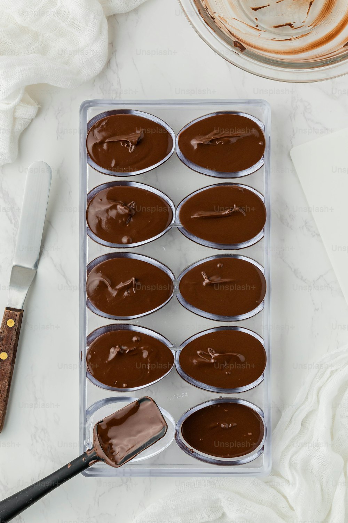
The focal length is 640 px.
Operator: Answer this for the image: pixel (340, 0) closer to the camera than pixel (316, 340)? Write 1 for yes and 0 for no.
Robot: 1
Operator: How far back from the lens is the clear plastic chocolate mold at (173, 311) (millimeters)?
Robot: approximately 472 millimeters
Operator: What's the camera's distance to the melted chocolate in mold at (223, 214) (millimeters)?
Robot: approximately 457 millimeters
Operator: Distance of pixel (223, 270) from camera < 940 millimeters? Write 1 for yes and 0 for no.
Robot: 1
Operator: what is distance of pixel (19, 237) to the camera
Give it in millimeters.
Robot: approximately 474 millimeters
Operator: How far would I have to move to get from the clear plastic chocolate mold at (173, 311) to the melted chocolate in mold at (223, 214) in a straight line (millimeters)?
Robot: approximately 80 millimeters
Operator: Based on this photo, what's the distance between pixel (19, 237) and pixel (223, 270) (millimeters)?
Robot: approximately 152 millimeters
